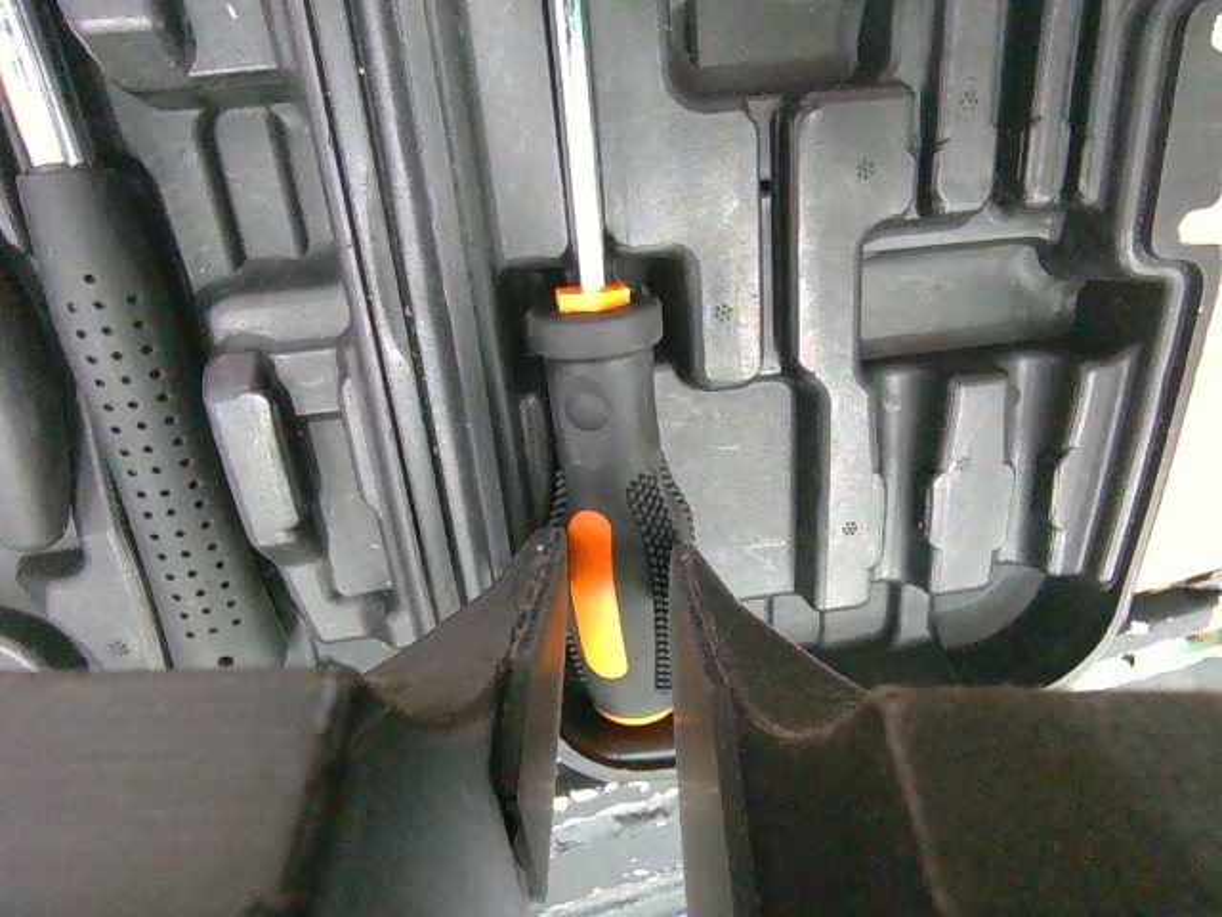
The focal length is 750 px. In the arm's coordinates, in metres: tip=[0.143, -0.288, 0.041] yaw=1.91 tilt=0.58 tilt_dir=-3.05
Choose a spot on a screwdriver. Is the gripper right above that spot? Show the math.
Screwdriver: pixel (107, 281)
Where the gripper would land: (618, 558)
Gap right in the picture ≈ -0.090 m
Gap up in the picture ≈ 0.053 m
Picture right, in the arm's axes = (cos(yaw), sin(yaw)) = (cos(1.91), sin(1.91)) = (-0.333, 0.943)
Picture up, in the arm's axes = (-sin(yaw), cos(yaw)) = (-0.943, -0.333)
Move = gap right × picture right + gap up × picture up = -0.090 × (-0.333, 0.943) + 0.053 × (-0.943, -0.333) = (-0.020, -0.103) m
Target = tip + move = (0.143, -0.288) + (-0.020, -0.103) = (0.123, -0.391) m
Distance to move = √((-0.020)² + (-0.103)²) = 0.105 m
Lined up (within 0.02 m)? 0.105 ≥ 0.02, so no
